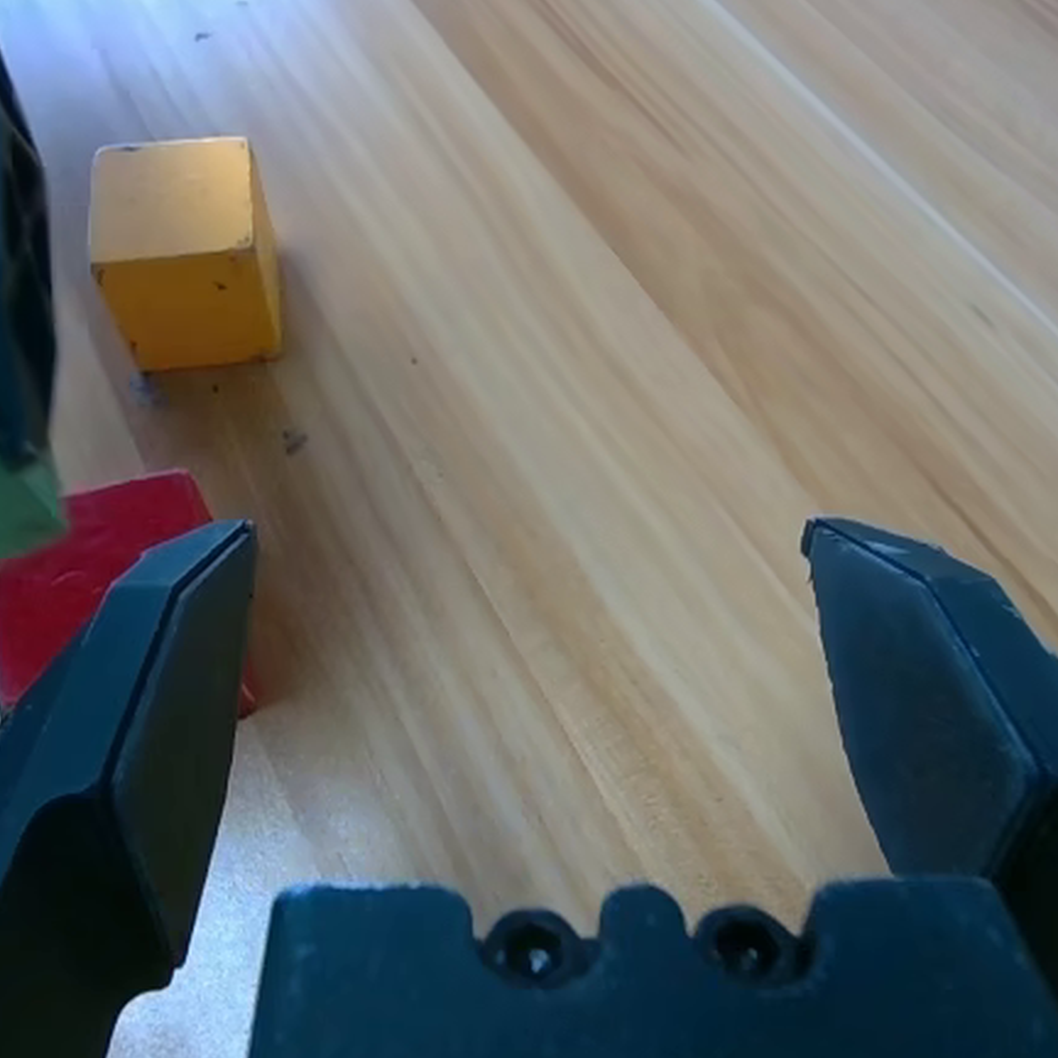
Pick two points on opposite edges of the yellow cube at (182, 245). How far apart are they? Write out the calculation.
Actual span ≈ 5.6 cm
Edges: (171, 140), (196, 366)
Apparent span = sqrt((196 - 171)^2 + (366 - 140)^2) = 227 px
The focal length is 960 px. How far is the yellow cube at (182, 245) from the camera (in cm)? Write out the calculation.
Distance from the camera = focal length * actual span / apparent span = 960 * 5.6 / 227 = 23.7 cm
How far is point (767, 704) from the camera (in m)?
0.208
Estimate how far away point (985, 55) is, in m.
0.309
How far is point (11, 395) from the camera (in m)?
0.118
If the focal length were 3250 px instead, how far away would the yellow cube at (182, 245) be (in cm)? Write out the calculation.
Distance from the camera = focal length * actual span / apparent span = 3250 * 5.6 / 227 = 80.2 cm
